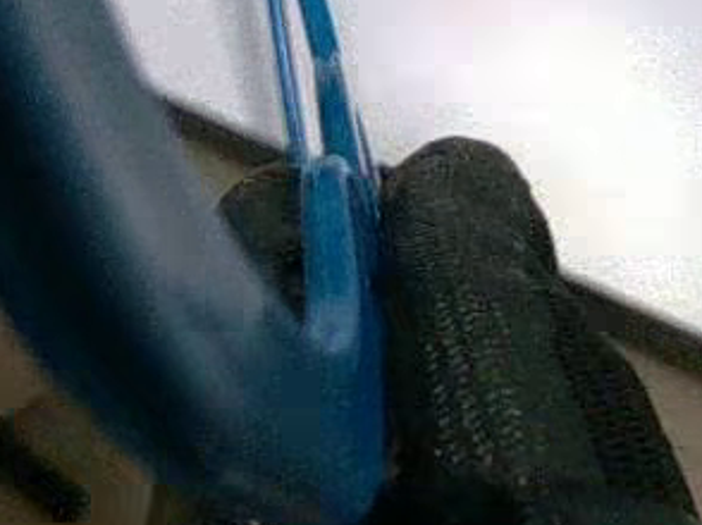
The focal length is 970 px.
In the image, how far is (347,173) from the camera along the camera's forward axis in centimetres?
8.5

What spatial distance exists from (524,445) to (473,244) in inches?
0.65

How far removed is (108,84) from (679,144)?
0.483 ft

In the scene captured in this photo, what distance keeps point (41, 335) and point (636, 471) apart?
0.119ft

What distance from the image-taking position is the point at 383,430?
0.213 feet

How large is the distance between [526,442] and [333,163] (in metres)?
0.032

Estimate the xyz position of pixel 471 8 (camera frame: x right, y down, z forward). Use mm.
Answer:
(25, -53, 197)

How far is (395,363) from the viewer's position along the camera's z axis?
66mm

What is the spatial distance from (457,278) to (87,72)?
0.029 m

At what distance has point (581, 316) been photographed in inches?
2.74

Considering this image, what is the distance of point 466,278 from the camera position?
0.224ft

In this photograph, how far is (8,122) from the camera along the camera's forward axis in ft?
0.162

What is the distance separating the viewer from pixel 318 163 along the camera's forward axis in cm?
8.3

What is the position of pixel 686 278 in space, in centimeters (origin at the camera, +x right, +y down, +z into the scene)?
(5.7, 0.2, 16.8)

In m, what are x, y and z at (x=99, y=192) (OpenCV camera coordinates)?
(-0.014, -0.004, 0.054)

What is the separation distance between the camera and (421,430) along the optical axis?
0.206 feet

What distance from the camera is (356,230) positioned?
0.077 m
